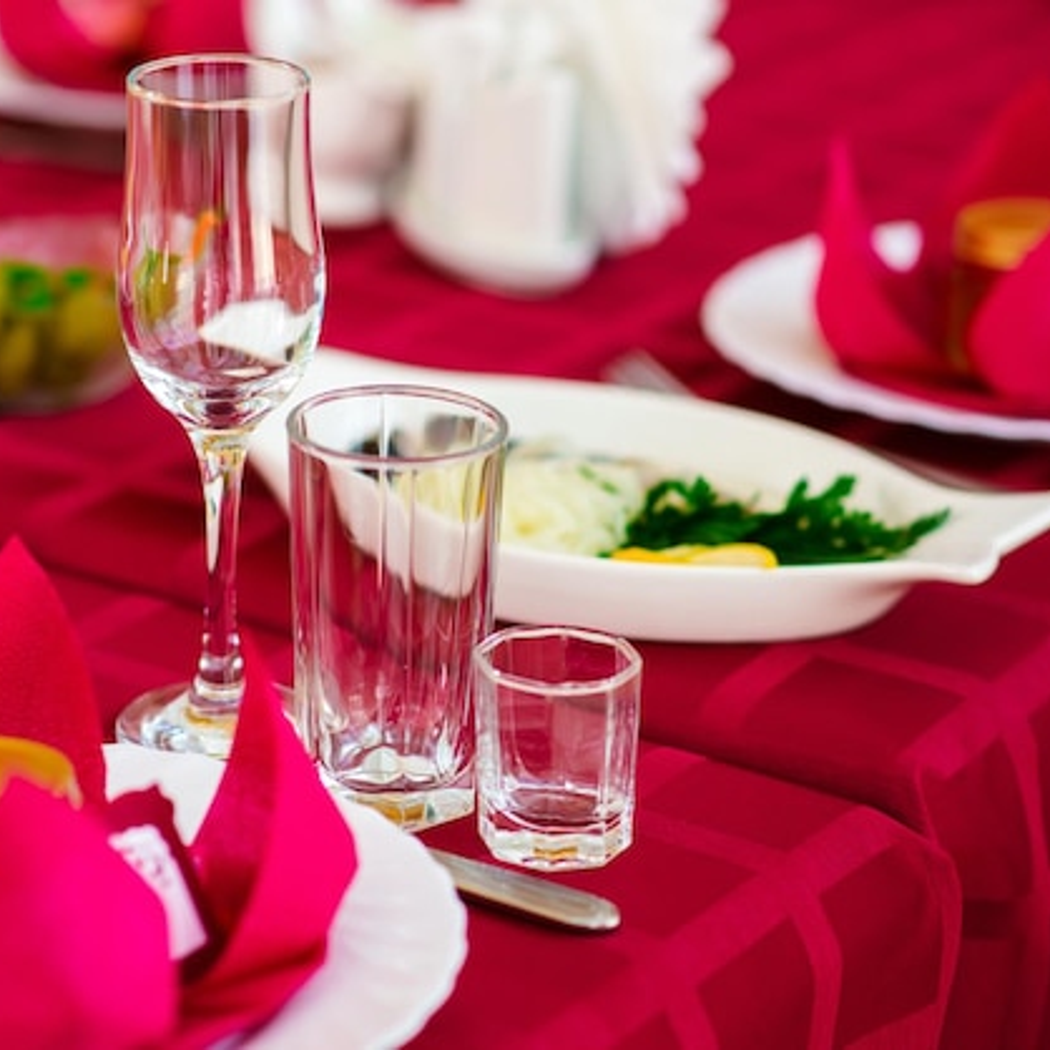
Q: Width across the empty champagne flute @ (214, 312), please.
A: 0.06 m
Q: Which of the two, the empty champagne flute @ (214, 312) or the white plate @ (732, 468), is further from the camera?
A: the white plate
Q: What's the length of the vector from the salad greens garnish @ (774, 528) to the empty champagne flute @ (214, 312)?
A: 0.25 m
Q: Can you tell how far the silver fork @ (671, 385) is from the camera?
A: 1.51 m
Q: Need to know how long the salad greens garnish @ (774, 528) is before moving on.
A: 0.10 m
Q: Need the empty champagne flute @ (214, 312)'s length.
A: 0.20 m
